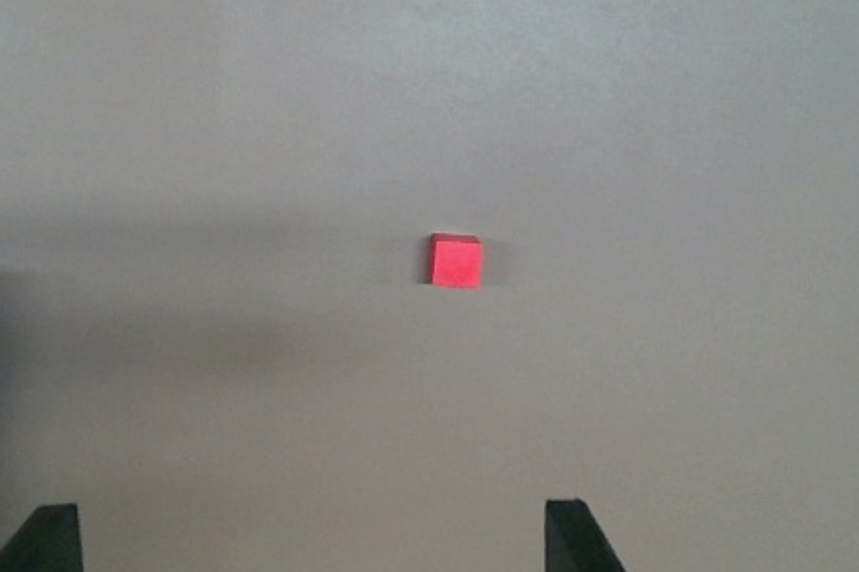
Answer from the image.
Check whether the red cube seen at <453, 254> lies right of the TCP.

Yes.

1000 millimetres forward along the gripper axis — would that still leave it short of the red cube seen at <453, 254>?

No.

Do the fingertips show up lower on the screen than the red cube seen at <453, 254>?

Yes.

